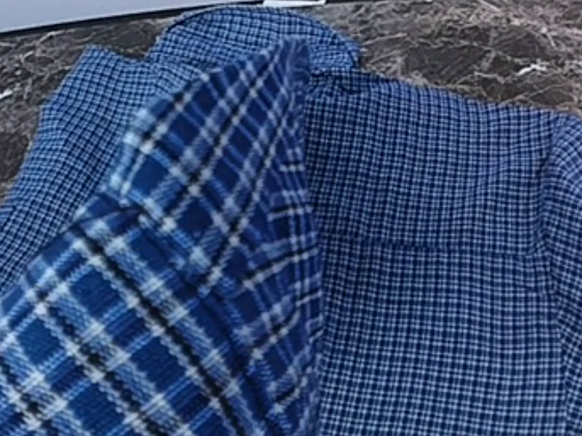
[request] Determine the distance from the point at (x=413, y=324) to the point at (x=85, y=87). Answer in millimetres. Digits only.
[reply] 309
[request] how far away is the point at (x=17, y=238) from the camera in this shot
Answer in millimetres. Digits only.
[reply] 380
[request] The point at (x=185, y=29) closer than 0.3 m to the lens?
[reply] no
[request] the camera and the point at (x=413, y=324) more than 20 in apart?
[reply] no
